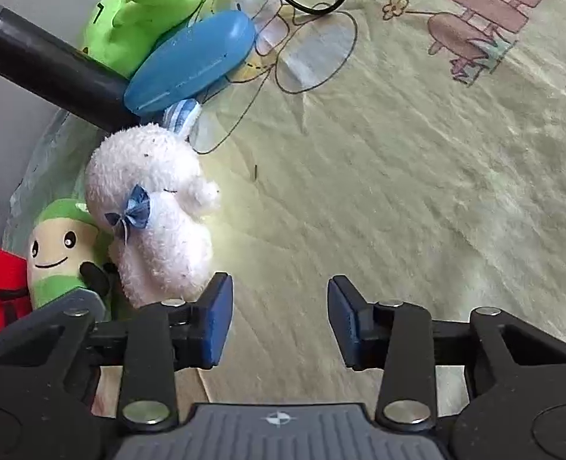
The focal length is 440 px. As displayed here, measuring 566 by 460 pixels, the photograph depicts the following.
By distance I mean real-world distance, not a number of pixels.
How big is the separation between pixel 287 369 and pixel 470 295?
9.0cm

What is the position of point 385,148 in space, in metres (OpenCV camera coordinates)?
(0.048, -0.037, 0.201)

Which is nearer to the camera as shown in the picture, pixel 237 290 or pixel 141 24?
pixel 237 290

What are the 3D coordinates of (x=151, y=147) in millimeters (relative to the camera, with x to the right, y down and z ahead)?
(-77, -47, 250)

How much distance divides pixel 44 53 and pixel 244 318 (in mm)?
298

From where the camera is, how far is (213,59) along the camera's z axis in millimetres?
307

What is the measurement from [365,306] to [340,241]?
0.098 m

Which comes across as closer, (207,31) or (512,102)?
(512,102)

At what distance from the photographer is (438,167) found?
0.585 ft

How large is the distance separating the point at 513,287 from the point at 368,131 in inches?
4.16

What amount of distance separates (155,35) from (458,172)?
0.377 m

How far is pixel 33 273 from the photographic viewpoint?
0.953ft

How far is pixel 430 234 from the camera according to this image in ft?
0.563

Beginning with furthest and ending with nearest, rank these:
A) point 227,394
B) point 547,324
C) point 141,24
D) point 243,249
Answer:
point 141,24 > point 243,249 > point 227,394 > point 547,324

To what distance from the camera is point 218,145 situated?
299 millimetres

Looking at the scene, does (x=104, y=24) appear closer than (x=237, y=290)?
No

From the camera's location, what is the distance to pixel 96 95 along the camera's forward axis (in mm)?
379

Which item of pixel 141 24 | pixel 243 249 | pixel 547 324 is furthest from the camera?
pixel 141 24

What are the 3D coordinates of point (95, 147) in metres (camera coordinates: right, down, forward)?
(-0.214, -0.090, 0.468)

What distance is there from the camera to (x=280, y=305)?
215mm

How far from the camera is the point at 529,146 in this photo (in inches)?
5.96

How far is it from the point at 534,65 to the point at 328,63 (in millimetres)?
125

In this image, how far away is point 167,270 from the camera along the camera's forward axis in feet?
0.757
